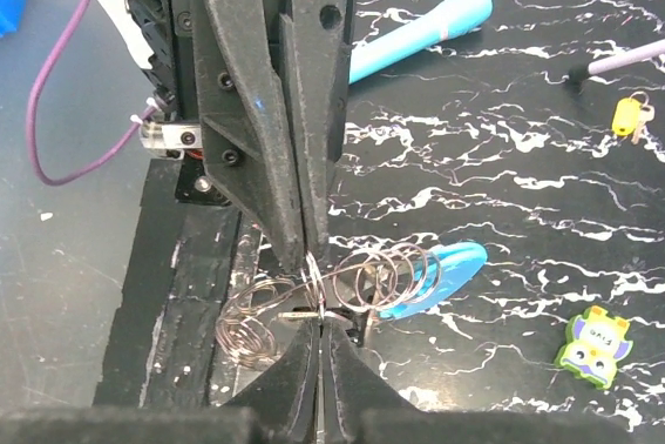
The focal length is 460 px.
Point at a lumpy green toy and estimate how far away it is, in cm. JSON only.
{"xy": [596, 347], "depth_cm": 43.4}
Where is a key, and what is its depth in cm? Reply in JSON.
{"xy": [647, 112], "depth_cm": 51.7}
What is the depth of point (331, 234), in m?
0.514
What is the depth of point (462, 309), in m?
0.475
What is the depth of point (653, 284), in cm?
46.4
